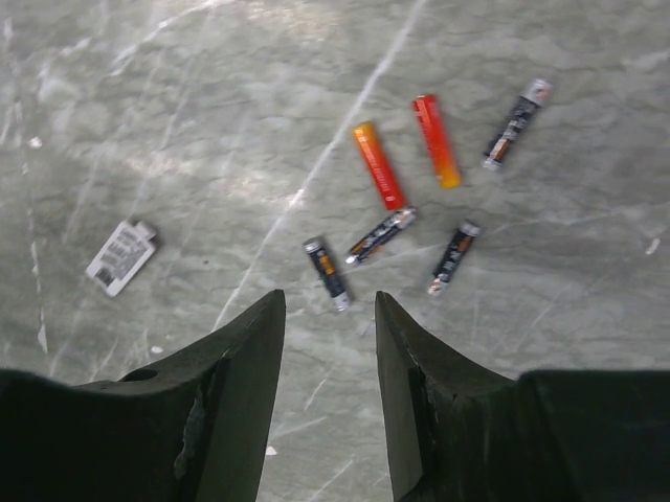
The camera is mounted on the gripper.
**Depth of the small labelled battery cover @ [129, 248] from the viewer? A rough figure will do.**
About 24 centimetres

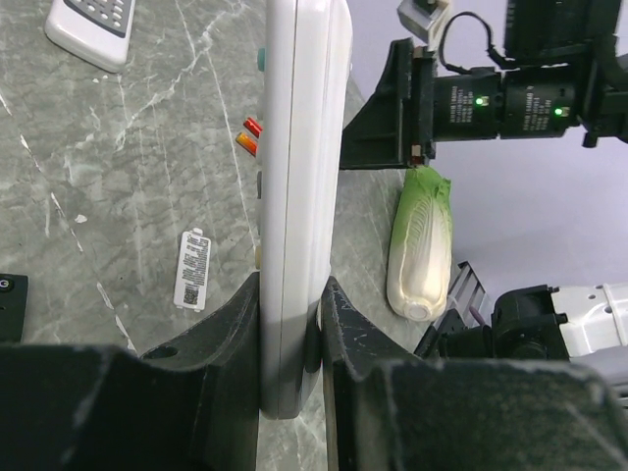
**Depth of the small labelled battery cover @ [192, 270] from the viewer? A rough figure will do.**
About 28 centimetres

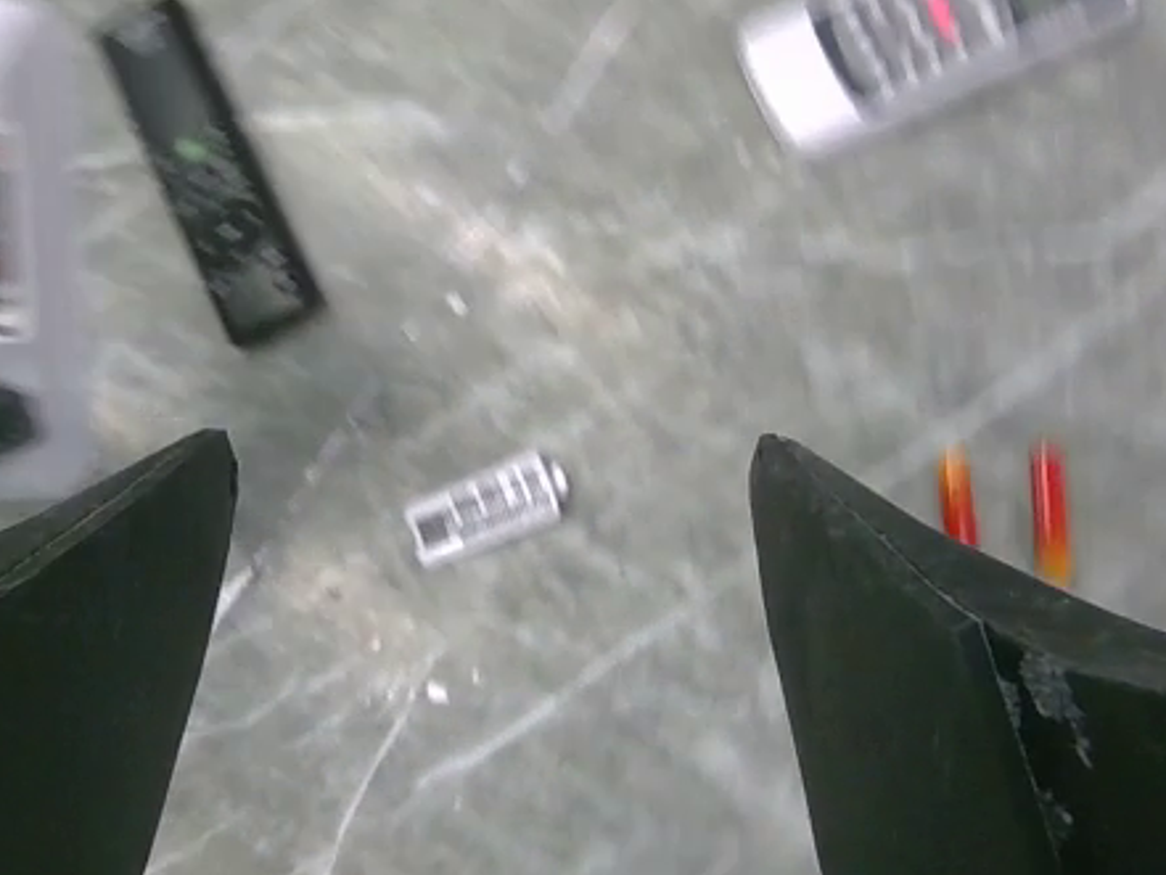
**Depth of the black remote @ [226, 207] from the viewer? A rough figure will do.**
About 41 centimetres

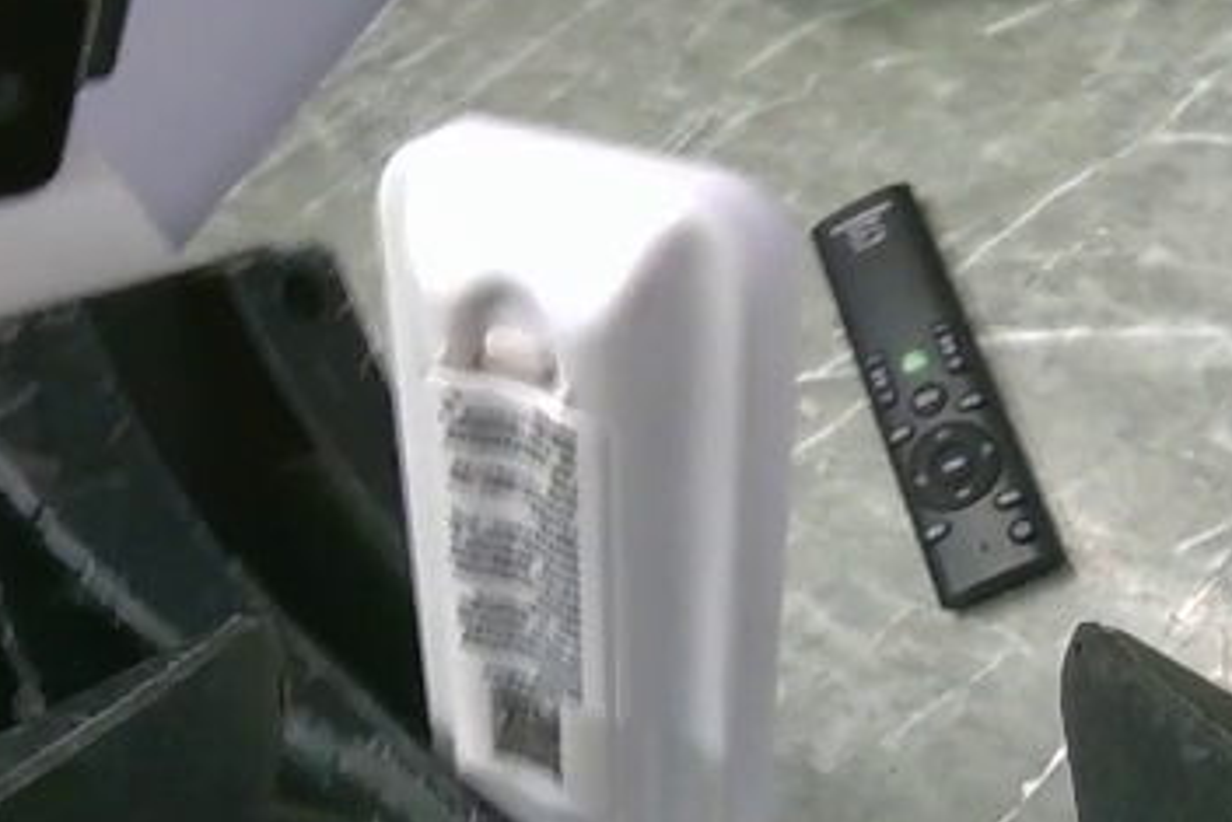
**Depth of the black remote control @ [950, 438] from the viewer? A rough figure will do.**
About 43 centimetres

